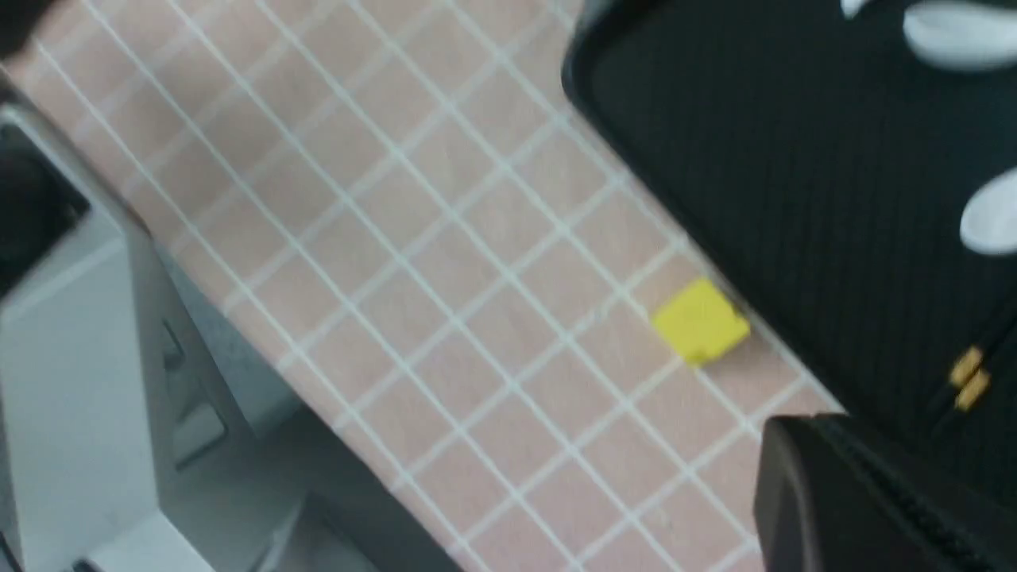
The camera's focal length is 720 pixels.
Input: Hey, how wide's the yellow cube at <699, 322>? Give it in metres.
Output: ~0.036 m.
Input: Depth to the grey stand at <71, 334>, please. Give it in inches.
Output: ~17.9 in.
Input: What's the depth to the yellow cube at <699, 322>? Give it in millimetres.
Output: ~351 mm.
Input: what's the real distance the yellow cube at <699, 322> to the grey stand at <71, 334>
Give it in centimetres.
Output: ~38.3 cm.
